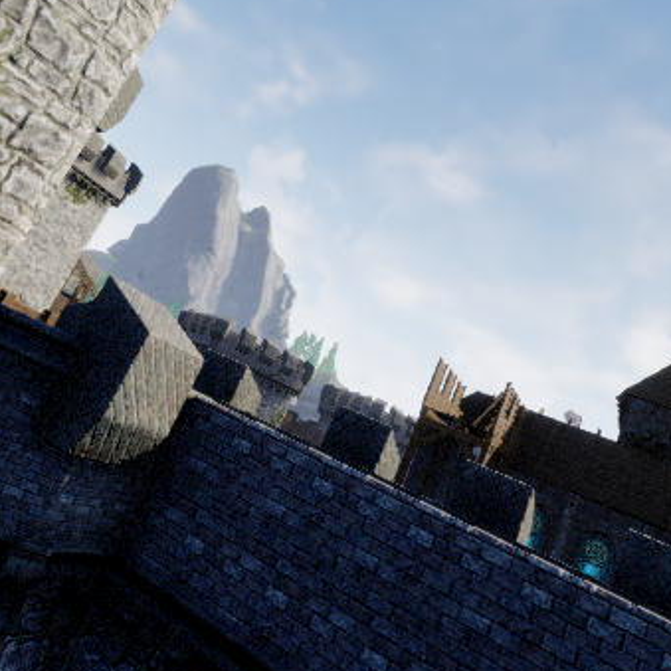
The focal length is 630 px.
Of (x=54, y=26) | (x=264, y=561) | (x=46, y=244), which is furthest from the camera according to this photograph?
(x=46, y=244)

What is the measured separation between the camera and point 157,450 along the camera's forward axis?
10.3m

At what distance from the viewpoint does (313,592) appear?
8877 mm

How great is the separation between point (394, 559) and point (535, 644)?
72.5 inches

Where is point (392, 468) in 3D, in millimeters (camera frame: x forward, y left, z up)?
(14363, -1261, -2748)

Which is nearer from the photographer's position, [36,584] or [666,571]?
[36,584]

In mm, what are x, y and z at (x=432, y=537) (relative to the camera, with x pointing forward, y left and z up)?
(8496, -1237, -2468)

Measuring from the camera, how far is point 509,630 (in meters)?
7.87

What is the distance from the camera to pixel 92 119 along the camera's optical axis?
28.9ft

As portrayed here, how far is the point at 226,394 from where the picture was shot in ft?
51.2

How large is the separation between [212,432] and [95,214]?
4190cm

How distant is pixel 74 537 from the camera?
9.40m

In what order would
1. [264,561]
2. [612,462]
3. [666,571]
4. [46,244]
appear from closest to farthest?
[264,561]
[666,571]
[612,462]
[46,244]

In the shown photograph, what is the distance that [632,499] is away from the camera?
3034 centimetres

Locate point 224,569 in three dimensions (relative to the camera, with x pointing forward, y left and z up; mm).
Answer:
(9469, 1534, -3148)

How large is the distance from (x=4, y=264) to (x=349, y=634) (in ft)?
21.5

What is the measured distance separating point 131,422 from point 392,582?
3.97 metres

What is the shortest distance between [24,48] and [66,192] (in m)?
40.7

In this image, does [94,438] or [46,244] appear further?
[46,244]

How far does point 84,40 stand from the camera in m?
8.15

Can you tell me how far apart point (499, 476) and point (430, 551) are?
14.8 feet

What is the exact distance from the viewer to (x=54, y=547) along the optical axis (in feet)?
29.8

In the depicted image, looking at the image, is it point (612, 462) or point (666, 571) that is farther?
point (612, 462)
